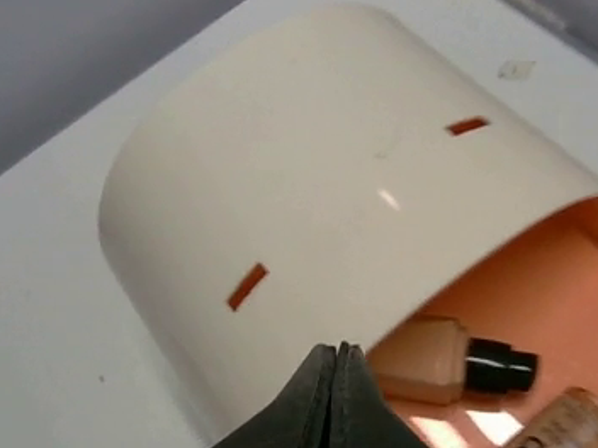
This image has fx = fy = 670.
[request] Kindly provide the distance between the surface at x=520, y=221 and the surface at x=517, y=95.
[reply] Roughly 36.5 cm.
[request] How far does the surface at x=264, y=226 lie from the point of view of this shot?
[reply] I'd estimate 27.4 cm.
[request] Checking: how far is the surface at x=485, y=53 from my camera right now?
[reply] Maybe 60.8 cm.
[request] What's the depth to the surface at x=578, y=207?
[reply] The camera is 29.7 cm from the surface at x=578, y=207.
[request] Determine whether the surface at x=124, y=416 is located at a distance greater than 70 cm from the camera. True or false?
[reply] false
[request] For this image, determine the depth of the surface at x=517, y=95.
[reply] Roughly 57.5 cm.
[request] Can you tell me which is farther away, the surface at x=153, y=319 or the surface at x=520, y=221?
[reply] The surface at x=153, y=319 is farther.
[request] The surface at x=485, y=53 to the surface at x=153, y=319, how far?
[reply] Estimated: 42.0 cm.
